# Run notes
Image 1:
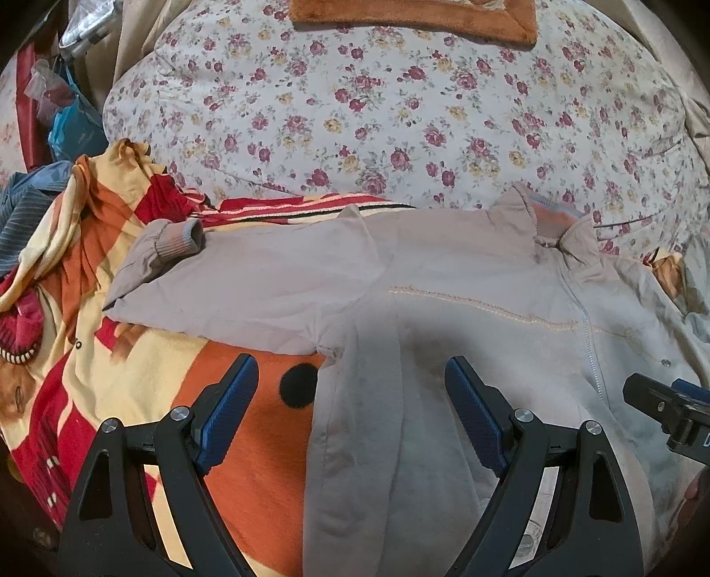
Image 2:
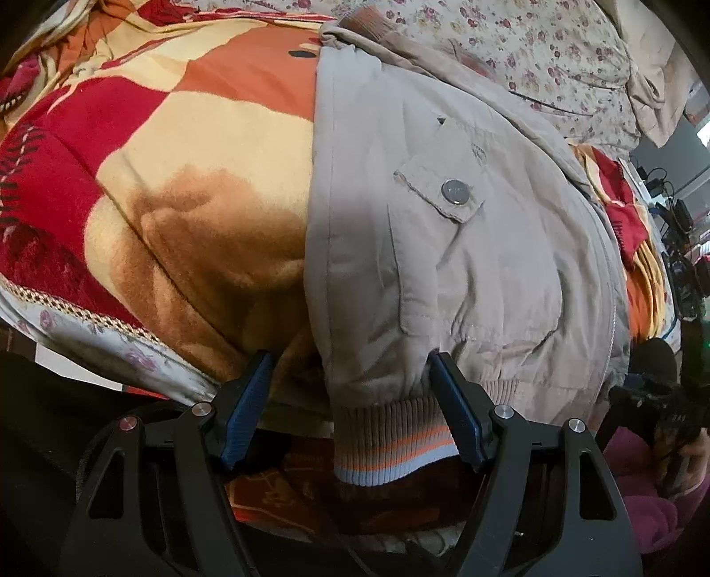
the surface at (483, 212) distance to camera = 13.9cm.
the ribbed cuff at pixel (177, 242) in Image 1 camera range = 26.2cm.
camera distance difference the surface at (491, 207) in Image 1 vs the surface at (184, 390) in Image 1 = 16.1cm.
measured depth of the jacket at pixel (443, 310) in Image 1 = 19.0cm.
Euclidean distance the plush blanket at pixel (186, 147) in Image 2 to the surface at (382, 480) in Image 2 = 19.3cm.
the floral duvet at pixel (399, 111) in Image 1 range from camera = 31.1cm.
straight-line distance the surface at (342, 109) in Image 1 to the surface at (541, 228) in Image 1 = 32.1cm.
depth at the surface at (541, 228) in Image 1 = 30.1cm.
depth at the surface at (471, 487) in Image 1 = 10.8cm.
